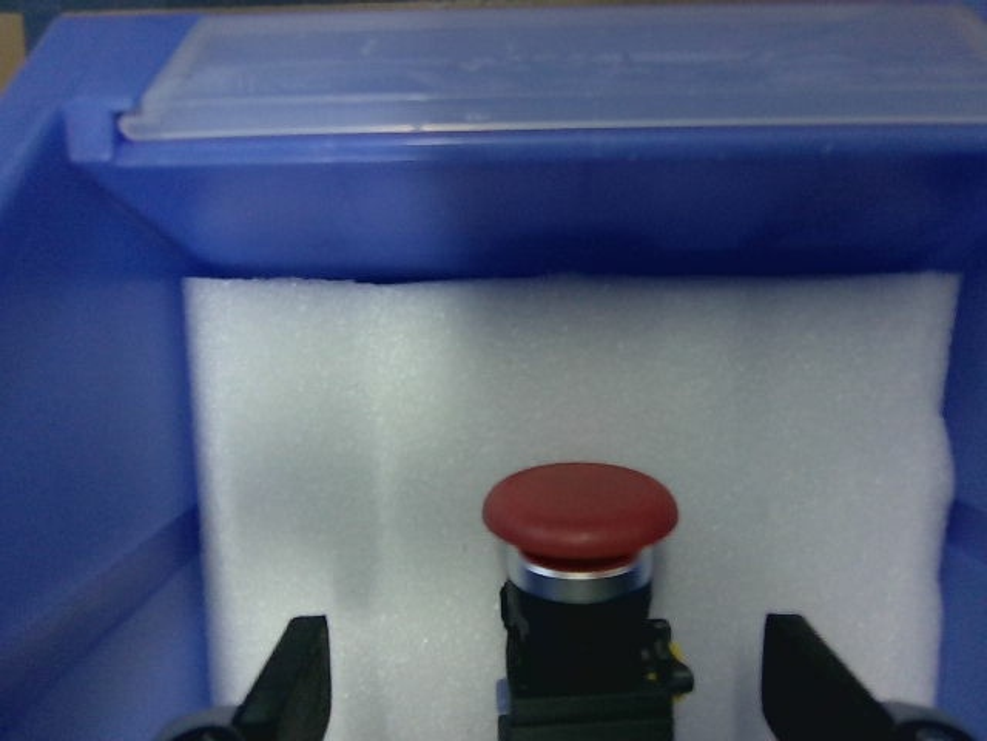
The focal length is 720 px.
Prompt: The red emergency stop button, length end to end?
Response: 3.7 cm.

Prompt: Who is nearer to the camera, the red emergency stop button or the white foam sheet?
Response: The red emergency stop button.

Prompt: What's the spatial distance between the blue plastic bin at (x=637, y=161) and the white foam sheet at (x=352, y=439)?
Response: 8.6 cm.

